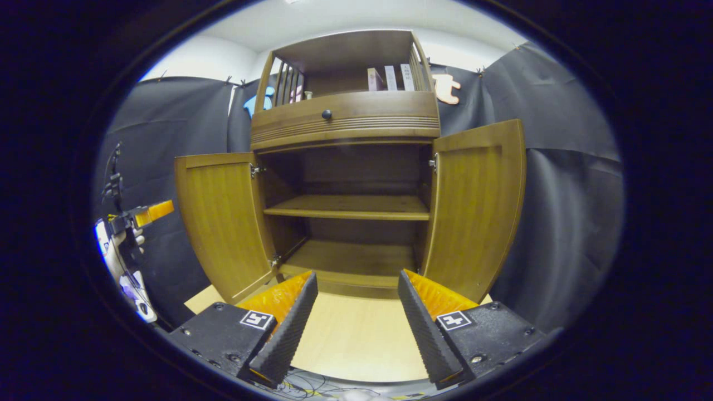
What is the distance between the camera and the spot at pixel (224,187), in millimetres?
377 millimetres
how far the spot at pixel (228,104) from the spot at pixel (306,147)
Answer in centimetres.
95.7 centimetres
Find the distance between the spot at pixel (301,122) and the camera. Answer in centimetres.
43.3 centimetres
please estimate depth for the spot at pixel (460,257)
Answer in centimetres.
28.2 centimetres
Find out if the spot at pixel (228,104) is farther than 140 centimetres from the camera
no
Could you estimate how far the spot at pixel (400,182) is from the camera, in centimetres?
74.9 centimetres
